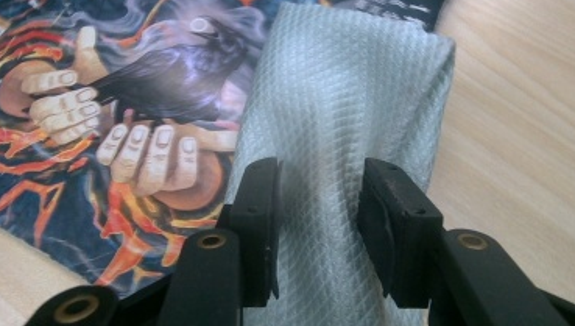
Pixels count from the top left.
Seen from the camera, which is farther off, pixel x=396, y=16 or pixel x=390, y=46?
Answer:
pixel x=396, y=16
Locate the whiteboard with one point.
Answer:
I can't spot any whiteboard.
Give the pixel coordinates of the cloth.
Answer:
x=342, y=133
